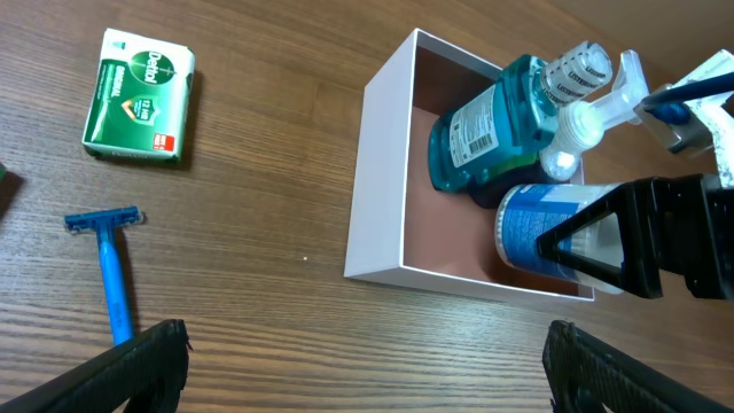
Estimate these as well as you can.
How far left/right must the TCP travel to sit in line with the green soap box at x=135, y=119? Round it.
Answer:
15 cm to the left
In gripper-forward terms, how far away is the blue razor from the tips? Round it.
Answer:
14 cm
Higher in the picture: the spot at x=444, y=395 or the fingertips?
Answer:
the fingertips
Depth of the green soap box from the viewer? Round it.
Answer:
25 cm
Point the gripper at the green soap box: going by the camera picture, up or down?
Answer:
up
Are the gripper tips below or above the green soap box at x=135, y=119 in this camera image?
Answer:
below
